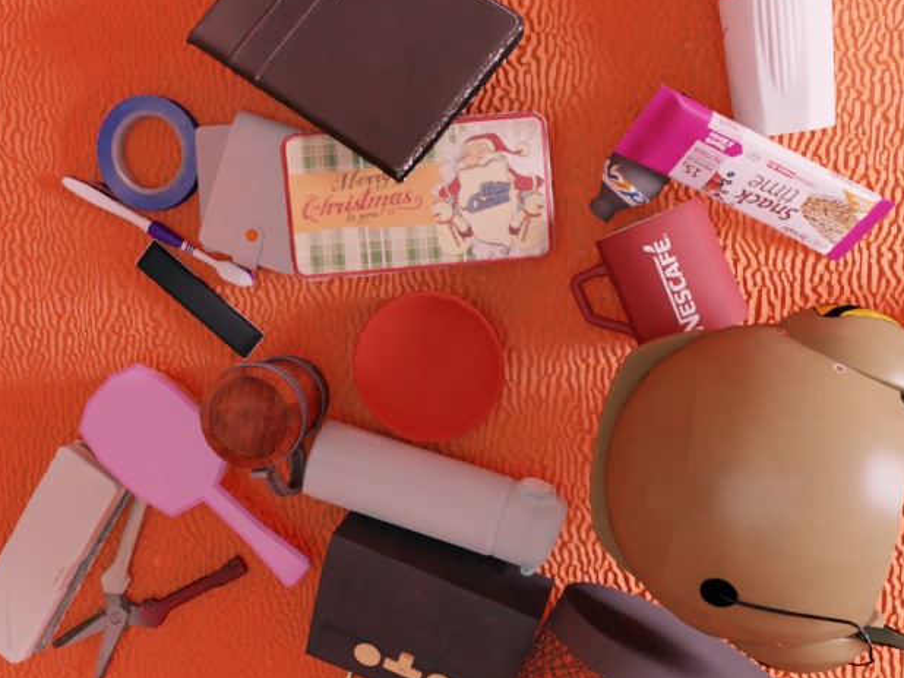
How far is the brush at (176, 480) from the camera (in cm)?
111.4
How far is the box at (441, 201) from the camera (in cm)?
103.5
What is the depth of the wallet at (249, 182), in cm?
108.2
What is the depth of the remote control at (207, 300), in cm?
111.7
